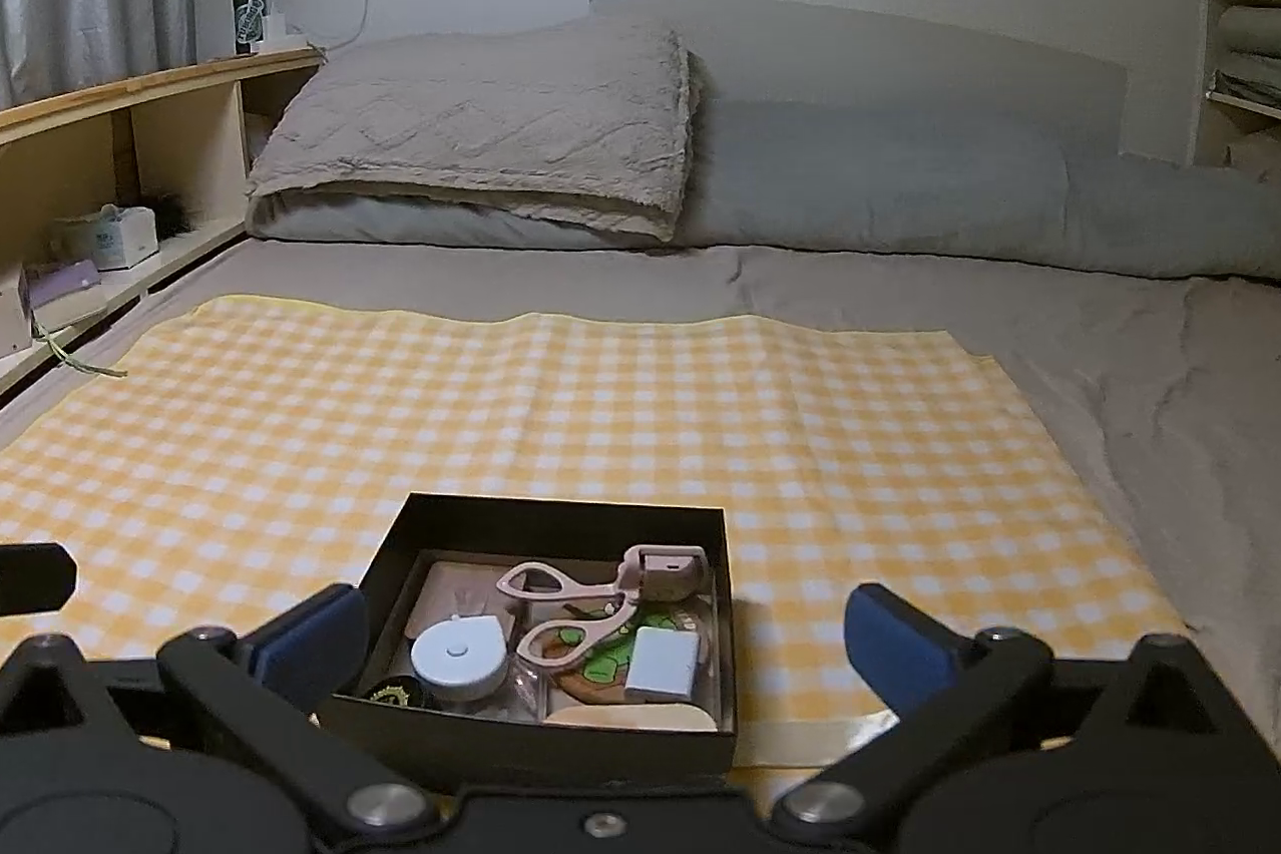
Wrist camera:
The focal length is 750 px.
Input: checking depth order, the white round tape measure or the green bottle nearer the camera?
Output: white round tape measure
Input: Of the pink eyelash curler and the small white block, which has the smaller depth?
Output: small white block
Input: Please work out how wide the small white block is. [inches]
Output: 1.4
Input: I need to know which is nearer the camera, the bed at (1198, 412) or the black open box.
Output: black open box
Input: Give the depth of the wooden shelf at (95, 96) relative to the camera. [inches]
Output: 28.7
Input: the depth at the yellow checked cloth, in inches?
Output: 27.6
